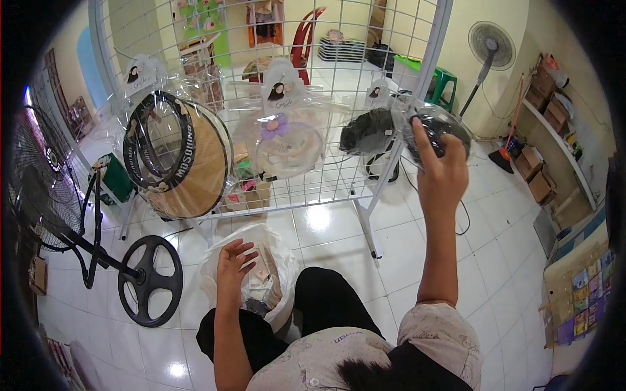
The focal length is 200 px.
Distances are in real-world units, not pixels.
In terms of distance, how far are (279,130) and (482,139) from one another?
2204 mm

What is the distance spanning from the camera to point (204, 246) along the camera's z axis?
0.776m

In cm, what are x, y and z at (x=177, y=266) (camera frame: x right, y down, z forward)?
(-62.5, 29.2, 72.6)

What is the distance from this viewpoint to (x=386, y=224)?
0.905m

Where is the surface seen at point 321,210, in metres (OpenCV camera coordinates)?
(0.034, 0.039, 0.947)

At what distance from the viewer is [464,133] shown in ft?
0.803

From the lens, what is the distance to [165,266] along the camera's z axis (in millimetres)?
709

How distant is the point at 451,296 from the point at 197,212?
21.07 inches

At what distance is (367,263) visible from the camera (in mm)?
803

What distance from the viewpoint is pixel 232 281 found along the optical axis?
32.3 cm

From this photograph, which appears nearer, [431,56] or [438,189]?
[438,189]

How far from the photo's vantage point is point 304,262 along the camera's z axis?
2.640 ft

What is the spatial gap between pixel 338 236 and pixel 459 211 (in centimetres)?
73.9

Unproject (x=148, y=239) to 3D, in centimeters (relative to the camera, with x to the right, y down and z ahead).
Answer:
(-88.1, 19.9, 78.1)

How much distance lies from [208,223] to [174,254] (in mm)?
241

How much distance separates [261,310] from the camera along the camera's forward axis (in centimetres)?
61.1

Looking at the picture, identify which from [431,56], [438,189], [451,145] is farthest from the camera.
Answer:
[431,56]

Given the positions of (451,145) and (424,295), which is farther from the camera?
(424,295)

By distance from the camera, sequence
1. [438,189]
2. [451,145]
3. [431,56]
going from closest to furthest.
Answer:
[451,145], [438,189], [431,56]

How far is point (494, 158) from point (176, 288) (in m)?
2.524

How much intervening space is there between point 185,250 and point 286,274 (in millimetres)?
546

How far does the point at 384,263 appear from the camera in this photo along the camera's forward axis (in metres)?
0.813

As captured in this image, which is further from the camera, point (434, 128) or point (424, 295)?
point (424, 295)
